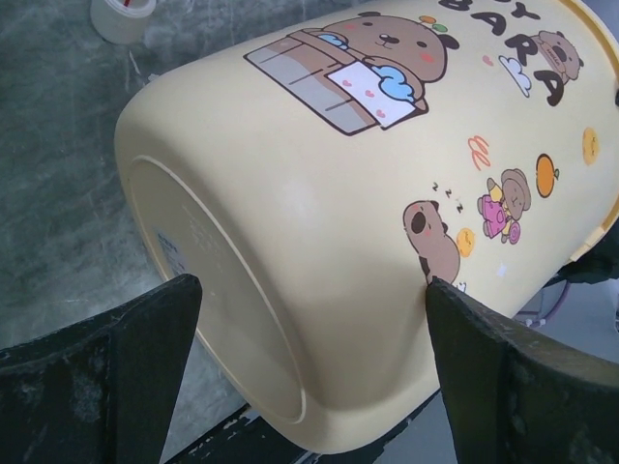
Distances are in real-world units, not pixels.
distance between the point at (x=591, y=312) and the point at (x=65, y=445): 778 millimetres.
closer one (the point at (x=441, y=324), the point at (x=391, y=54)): The point at (x=441, y=324).
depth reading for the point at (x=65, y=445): 75 millimetres.
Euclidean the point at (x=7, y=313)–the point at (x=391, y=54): 258 millimetres.
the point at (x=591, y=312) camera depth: 658 millimetres.
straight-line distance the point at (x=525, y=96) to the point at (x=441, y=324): 120 millimetres.
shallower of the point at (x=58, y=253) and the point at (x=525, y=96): The point at (x=525, y=96).
